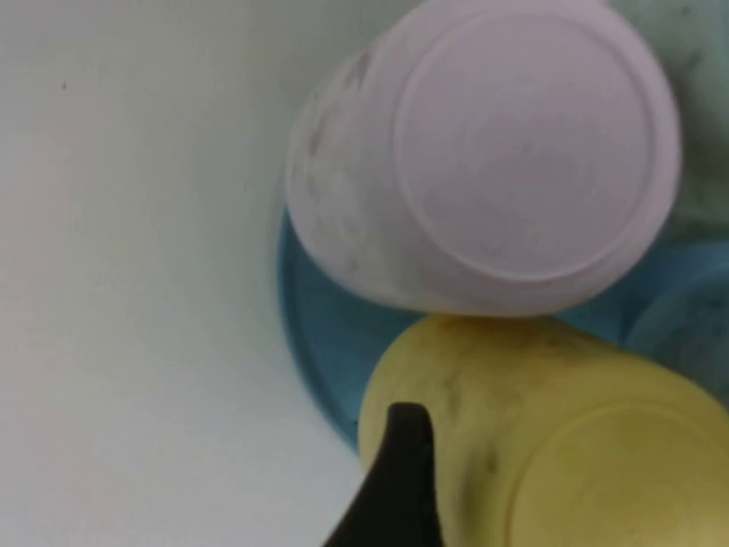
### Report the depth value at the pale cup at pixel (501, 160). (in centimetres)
14.5

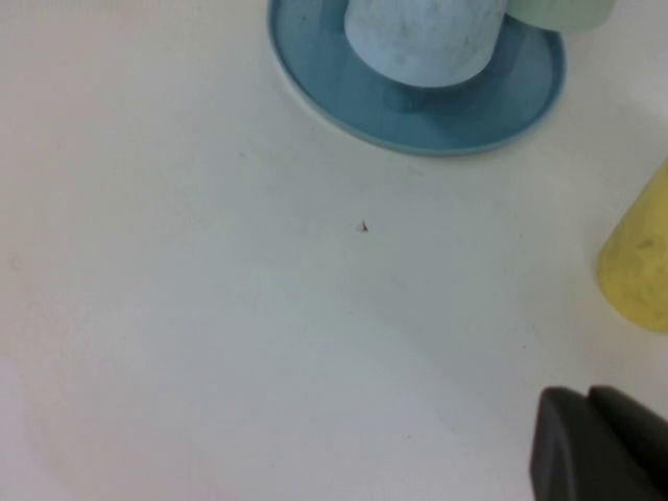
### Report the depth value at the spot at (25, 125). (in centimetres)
33.6

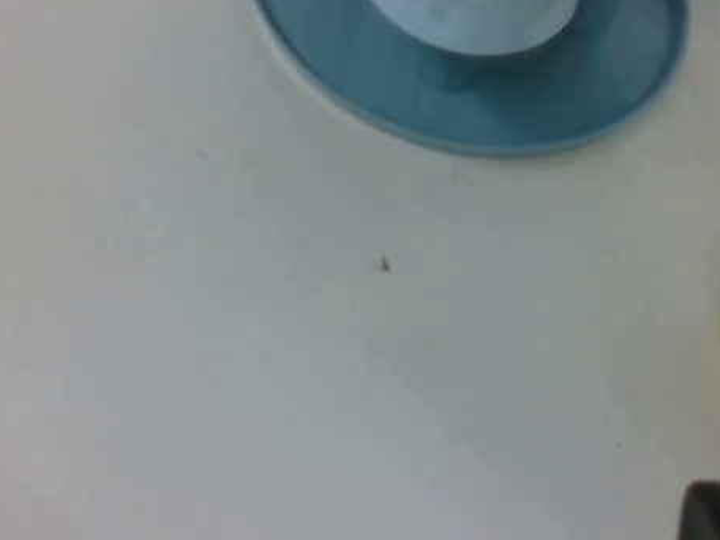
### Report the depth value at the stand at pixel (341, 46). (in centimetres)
38.4

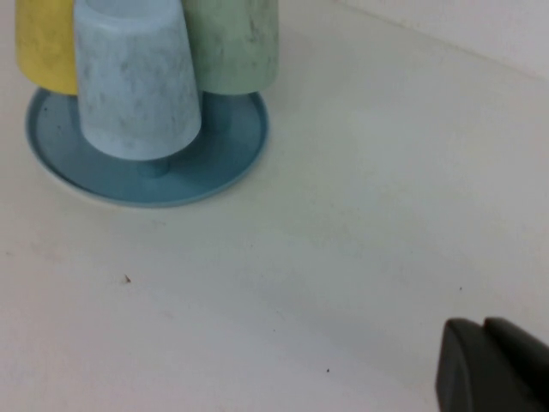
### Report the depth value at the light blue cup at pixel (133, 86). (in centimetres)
31.4

